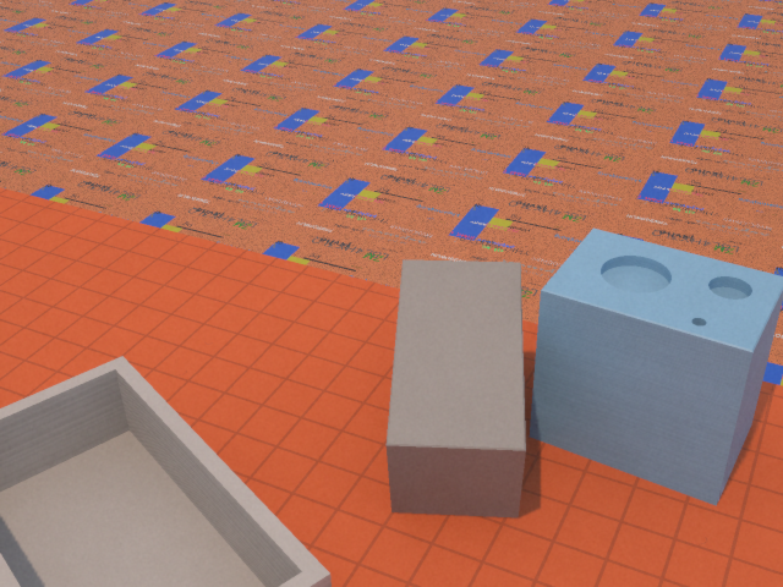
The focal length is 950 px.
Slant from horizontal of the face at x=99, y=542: 0 degrees
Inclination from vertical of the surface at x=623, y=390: 0 degrees
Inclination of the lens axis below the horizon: 34 degrees
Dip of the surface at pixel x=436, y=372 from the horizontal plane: 14 degrees
